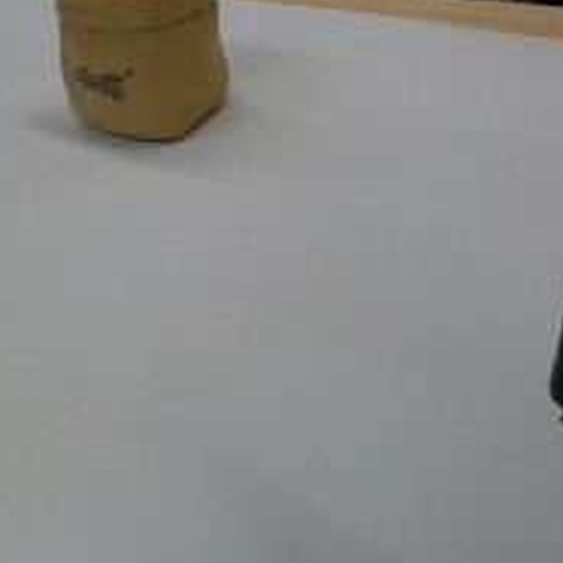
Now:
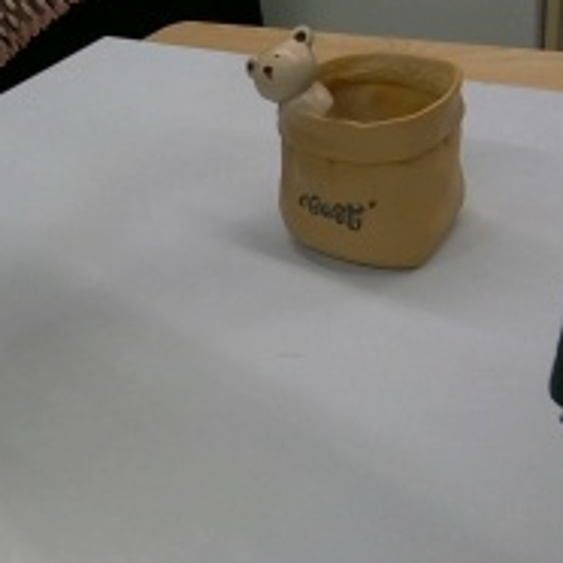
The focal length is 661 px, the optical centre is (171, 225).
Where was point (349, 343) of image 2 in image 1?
[101, 197]
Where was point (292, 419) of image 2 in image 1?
[32, 253]
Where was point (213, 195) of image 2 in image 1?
[22, 91]
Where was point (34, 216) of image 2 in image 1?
out of view
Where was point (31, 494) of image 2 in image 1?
out of view
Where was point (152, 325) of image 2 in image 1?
out of view
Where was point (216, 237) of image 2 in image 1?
[13, 123]
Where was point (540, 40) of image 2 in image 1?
hidden
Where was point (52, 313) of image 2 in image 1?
out of view
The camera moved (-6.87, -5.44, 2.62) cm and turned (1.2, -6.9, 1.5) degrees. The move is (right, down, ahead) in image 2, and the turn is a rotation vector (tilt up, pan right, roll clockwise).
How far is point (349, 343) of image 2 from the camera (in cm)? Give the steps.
Same point in image 1: (101, 197)
Lens distortion: small
Without the rotation = (101, 197) rotated by (-1.2, 6.9, -1.5) degrees = (180, 212)
Shift in x = 180 − 349 = -169 px
Pixels from centre = 180 − 171 = 9 px
Depth = (focal length × move right − pixels from centre × move ahead) ÷ shift = (661 × (-6.87) − 9 × 2.62) ÷ (-169) = (-4541.07 − 23.58) ÷ (-169) = -4564.65 ÷ (-169) = 27.0 cm
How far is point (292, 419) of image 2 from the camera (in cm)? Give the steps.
Same point in image 1: (32, 253)
Lens distortion: small
Without the rotation = (32, 253) rotated by (-1.2, 6.9, -1.5) degrees = (114, 269)
Shift in x = 114 − 292 = -178 px
Pixels from centre = 114 − 171 = -57 px
Depth = (focal length × move right − pixels from centre × move ahead) ÷ shift = (661 × (-6.87) − (-57) × 2.62) ÷ (-178) = (-4541.07 − (-149.34)) ÷ (-178) = -4391.73 ÷ (-178) = 24.7 cm
